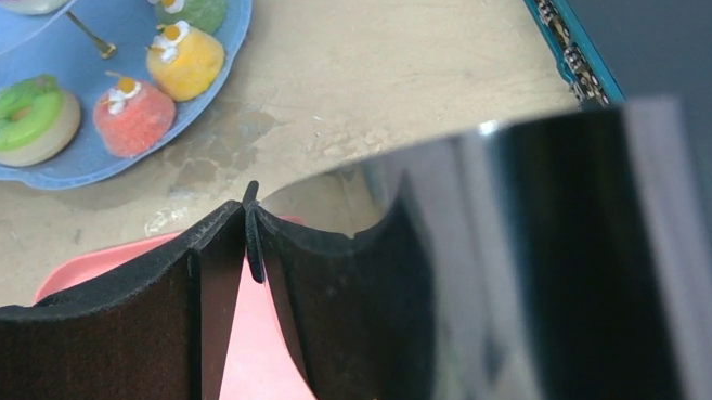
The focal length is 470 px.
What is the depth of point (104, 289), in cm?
7.7
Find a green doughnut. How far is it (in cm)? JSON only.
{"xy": [20, 112], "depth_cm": 33.0}
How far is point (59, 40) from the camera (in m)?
0.402
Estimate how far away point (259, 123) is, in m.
0.334
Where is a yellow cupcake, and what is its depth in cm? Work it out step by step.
Location: (186, 54)
Edge pixels: (159, 34), (210, 85)
Span in the image = √((210 − 159)² + (85 − 34)²) = 72 px
Actual span ≈ 4.9 cm
Depth = focal length × actual span / span in the image = 470 × 4.9 / 72 = 32.0 cm
